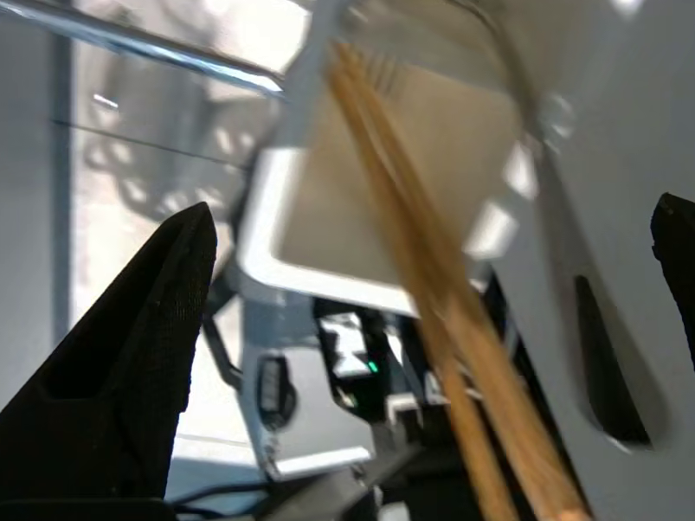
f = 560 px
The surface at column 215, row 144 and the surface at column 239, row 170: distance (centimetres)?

about 5.1 cm

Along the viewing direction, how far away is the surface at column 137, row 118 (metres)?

about 0.799 m

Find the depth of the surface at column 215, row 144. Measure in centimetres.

about 81.8 cm

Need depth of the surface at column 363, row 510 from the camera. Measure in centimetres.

about 37.6 cm

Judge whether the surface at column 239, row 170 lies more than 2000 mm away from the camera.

no

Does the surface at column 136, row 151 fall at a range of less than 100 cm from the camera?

yes

